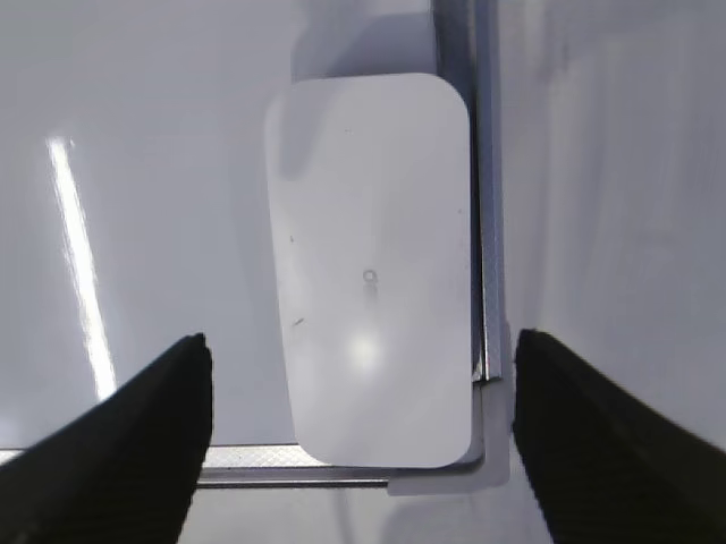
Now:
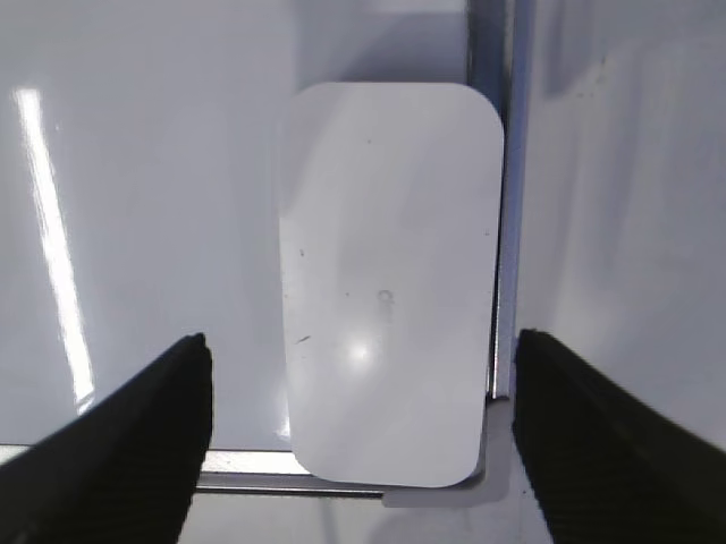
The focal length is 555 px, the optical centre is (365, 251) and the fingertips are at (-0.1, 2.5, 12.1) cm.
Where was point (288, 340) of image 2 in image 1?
[284, 325]
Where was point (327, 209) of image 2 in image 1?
[313, 196]
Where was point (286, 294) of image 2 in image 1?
[280, 280]
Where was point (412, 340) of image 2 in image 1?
[400, 321]
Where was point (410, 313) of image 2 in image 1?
[395, 294]
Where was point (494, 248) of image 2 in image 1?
[468, 225]
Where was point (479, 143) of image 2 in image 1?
[447, 128]
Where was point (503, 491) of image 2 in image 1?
[503, 474]
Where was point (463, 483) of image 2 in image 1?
[462, 466]
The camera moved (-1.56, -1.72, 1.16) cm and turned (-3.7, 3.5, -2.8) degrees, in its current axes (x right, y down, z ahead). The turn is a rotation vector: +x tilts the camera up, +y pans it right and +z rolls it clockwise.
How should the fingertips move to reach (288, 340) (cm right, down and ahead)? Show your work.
Same point in image 1: (284, 325)
Lens distortion: small
Without the rotation = (284, 325) rotated by (3.7, -3.5, 2.8) degrees = (247, 285)
Disparity in y = 285 - 340 = -55 px
Pixels from centre = 285 - 251 = 34 px
Depth = (focal length * move down - pixels from centre * move ahead) / disparity = (555 * (-1.72) - 34 * 1.16) / (-55) = (-954.6 - 39.44) / (-55) = -994.04 / (-55) = 18.1 cm
Right of the camera = (x - centre x) * depth / focal length = (288 - 365) * 18.1 / 555 = -2.5 cm
Down from the camera = (y - centre y) * depth / focal length = (340 - 251) * 18.1 / 555 = 2.9 cm
From the fingertips = (right, down, depth) - fingertips = (-2.5, 2.9, 18.1) - (-0.1, 2.5, 12.1) = (-2.4, 0.4, 6.0) cm
Between the fingers? no
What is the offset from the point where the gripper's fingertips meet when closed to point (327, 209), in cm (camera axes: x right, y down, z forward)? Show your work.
Same point in image 1: (313, 196)
Lens distortion: small
Without the rotation = (313, 196) rotated by (3.7, -3.5, 2.8) degrees = (282, 156)
Disparity in y = 156 - 209 = -53 px
Pixels from centre = 156 - 251 = -95 px
Depth = (focal length * move down - pixels from centre * move ahead) / disparity = (555 * (-1.72) - (-95) * 1.16) / (-53) = (-954.6 - (-110.2)) / (-53) = -844.4 / (-53) = 15.9 cm
Right of the camera = (x - centre x) * depth / focal length = (327 - 365) * 15.9 / 555 = -1.1 cm
Down from the camera = (y - centre y) * depth / focal length = (209 - 251) * 15.9 / 555 = -1.2 cm
From the fingertips = (right, down, depth) - fingertips = (-1.1, -1.2, 15.9) - (-0.1, 2.5, 12.1) = (-1.0, -3.7, 3.8) cm
Between the fingers? no
